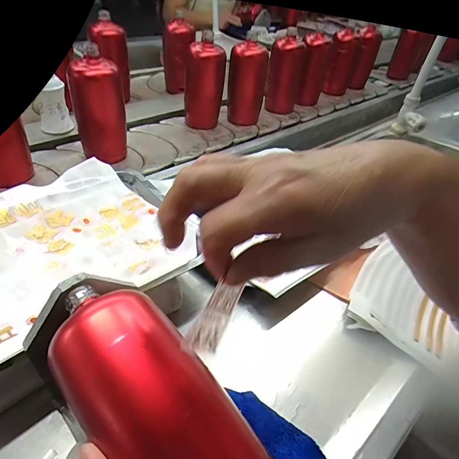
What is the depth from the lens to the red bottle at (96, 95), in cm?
59.1
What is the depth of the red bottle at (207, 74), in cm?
74.6
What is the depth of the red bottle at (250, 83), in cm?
77.5
